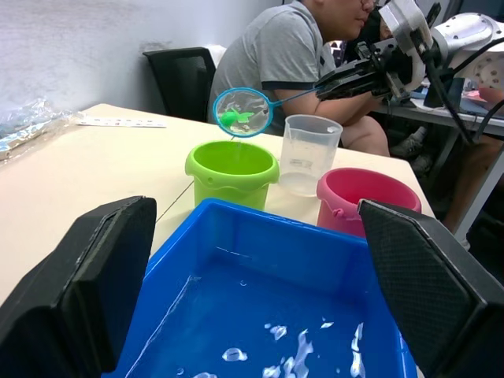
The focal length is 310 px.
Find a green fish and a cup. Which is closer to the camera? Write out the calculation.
Green fish: at (230, 117), depth ≈ 38.7 cm
Cup: at (312, 137), depth ≈ 47.4 cm
Comparison: 38.7 < 47.4
Closer: green fish
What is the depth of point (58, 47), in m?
0.72
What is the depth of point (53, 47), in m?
0.70
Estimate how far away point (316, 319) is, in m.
0.29
